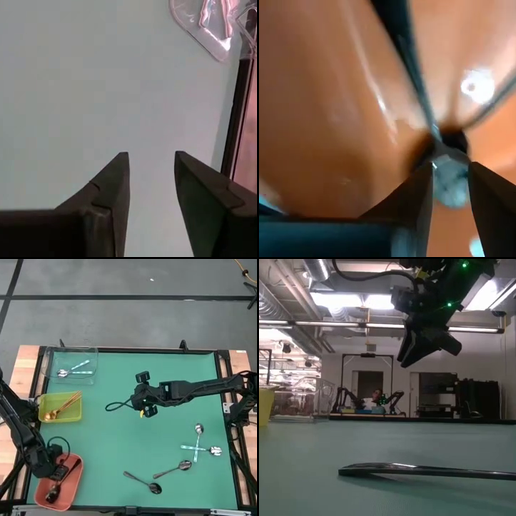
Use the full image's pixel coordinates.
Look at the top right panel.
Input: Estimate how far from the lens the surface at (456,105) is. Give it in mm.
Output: 148 millimetres
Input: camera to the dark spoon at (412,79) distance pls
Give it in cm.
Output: 13.1 centimetres
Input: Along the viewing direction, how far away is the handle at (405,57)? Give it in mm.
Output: 121 millimetres
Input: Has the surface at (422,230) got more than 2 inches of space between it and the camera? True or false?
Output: True
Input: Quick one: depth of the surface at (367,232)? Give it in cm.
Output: 3.6 centimetres
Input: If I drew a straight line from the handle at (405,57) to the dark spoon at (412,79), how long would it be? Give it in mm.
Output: 14 millimetres
